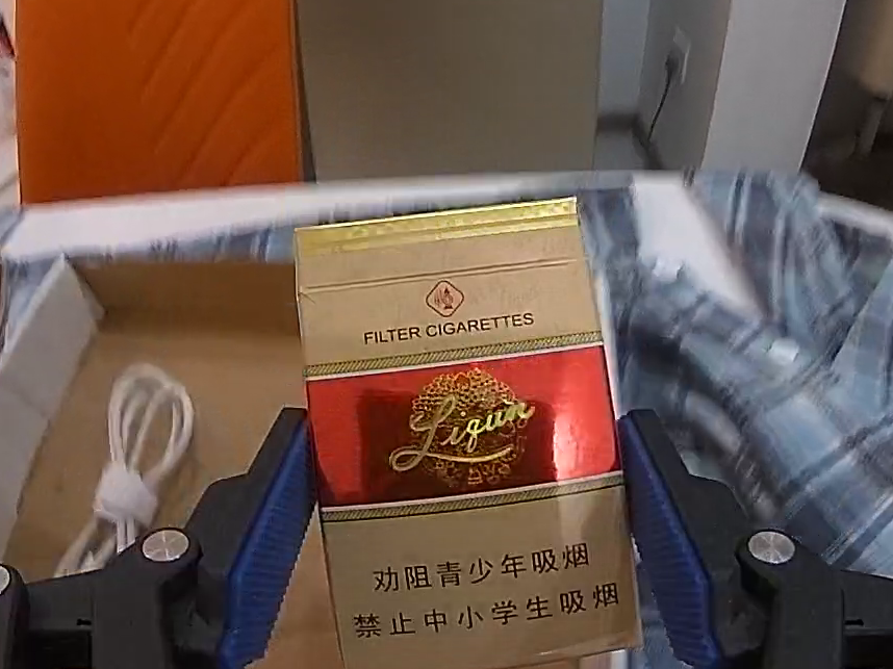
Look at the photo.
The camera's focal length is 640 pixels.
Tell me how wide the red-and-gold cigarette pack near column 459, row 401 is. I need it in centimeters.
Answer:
I'd say 5.3 cm.
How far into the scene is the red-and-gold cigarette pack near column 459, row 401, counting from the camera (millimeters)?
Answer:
Estimated at 109 mm.
